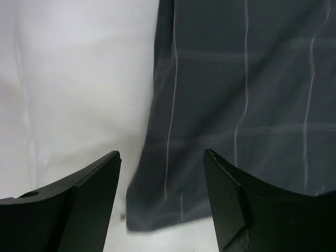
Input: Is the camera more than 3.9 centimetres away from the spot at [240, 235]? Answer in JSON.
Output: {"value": true}
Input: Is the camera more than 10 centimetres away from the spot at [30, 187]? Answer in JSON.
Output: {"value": true}
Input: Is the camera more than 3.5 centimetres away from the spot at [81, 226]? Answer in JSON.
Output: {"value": true}
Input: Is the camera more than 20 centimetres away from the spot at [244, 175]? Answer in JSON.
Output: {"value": false}
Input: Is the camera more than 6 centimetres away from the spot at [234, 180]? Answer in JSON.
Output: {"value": true}
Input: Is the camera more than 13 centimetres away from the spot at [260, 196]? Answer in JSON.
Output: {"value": false}
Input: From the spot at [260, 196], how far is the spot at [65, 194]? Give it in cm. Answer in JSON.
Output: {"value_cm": 7}
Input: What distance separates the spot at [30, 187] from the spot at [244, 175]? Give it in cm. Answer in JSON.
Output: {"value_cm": 26}
